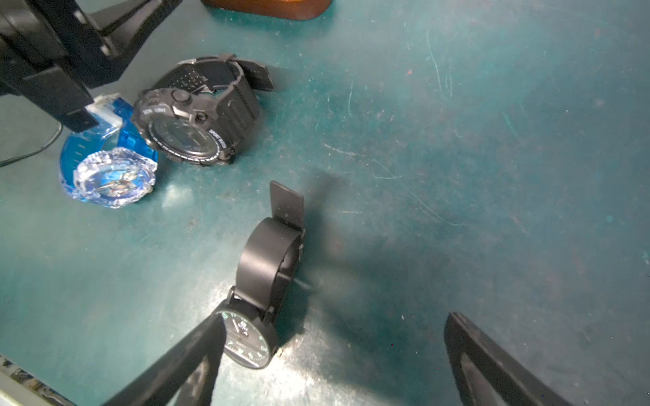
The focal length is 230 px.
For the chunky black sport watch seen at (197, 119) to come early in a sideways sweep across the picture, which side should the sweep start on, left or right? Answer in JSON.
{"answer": "left"}
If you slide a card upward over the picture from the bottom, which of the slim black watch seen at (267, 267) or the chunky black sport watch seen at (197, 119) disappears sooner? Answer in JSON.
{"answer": "the slim black watch"}
